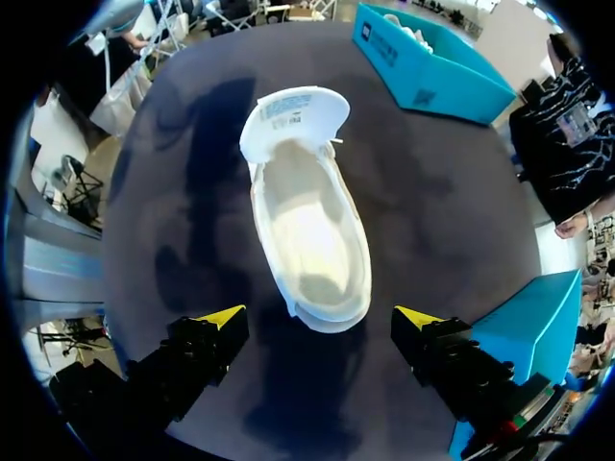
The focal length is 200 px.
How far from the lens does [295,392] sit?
0.209 meters

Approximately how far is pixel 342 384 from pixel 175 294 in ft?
0.861

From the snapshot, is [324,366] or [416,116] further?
[416,116]

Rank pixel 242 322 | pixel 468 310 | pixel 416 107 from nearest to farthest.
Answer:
pixel 242 322 → pixel 468 310 → pixel 416 107

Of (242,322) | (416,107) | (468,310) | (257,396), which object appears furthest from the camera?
(416,107)

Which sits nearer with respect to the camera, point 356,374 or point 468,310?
point 356,374

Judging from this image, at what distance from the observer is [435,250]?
260 mm

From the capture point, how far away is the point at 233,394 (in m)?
0.201

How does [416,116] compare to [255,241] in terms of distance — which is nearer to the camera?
[255,241]

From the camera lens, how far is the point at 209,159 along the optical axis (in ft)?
0.885

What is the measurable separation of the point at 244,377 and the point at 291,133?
293 mm

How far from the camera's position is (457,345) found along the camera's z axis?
2.34 inches

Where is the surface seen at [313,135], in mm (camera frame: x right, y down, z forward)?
(-6, -86, 158)

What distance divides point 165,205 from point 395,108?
1.450 feet

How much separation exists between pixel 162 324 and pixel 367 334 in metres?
0.297

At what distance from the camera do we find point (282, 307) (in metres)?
0.233

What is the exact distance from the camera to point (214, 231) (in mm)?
247

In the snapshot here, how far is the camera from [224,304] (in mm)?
229

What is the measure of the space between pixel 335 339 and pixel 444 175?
1.008 ft

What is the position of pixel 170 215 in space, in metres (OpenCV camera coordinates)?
(-0.231, -0.032, 0.248)

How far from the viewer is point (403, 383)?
21.7 centimetres

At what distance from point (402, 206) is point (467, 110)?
317mm

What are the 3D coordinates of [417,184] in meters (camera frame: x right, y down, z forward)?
(0.148, -0.079, 0.280)
